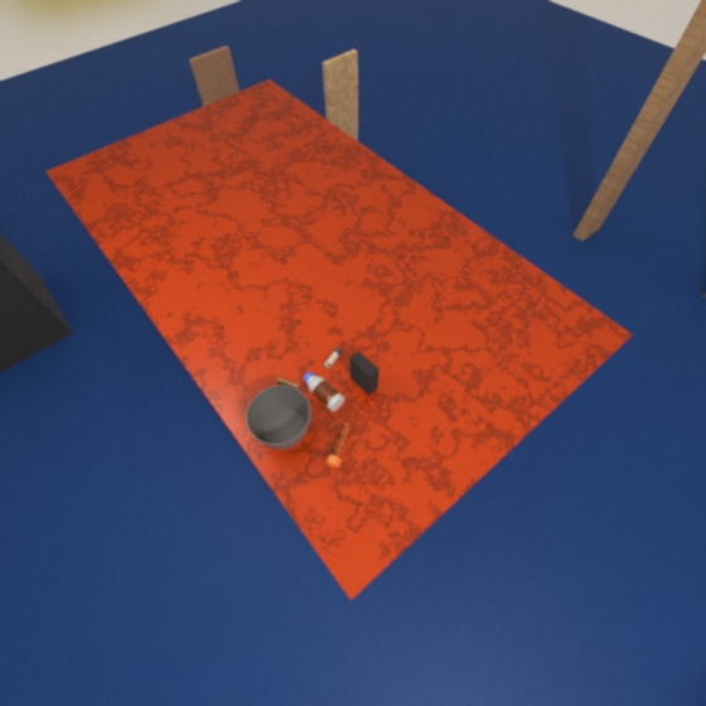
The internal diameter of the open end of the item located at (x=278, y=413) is 15 cm.
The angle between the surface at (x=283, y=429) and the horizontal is 0 deg.
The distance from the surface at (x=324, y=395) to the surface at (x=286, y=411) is 11 cm.
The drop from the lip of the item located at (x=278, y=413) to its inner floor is 9 cm.
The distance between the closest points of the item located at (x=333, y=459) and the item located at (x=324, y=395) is 4 cm.
